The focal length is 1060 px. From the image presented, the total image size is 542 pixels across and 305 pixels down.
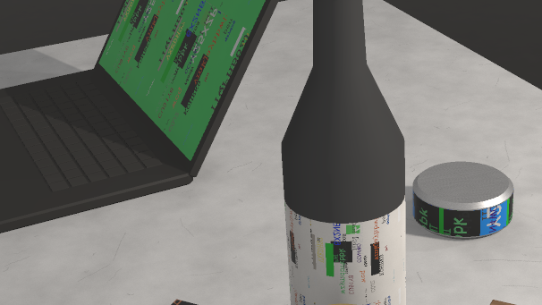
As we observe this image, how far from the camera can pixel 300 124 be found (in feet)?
2.099

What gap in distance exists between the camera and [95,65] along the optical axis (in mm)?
1293

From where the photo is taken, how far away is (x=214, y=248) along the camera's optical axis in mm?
917

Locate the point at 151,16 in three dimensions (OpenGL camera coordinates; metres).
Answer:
(-0.135, 0.153, -1.195)

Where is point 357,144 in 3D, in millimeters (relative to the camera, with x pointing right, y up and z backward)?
(50, 5, -627)

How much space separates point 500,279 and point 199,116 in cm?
34.1

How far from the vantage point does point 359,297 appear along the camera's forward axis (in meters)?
0.666

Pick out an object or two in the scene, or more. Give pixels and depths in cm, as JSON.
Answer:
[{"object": "bottle", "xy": [344, 165], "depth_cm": 62.7}, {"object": "can", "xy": [462, 200], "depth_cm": 89.6}, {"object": "laptop", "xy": [113, 105], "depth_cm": 118.6}]

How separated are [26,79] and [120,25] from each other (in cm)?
14.5

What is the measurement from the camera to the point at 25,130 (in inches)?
44.71

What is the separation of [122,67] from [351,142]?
642mm

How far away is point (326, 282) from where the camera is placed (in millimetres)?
665

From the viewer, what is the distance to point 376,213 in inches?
25.38

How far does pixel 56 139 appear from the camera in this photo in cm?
111.0

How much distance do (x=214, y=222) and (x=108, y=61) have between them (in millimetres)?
376

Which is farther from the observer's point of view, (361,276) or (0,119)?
(0,119)
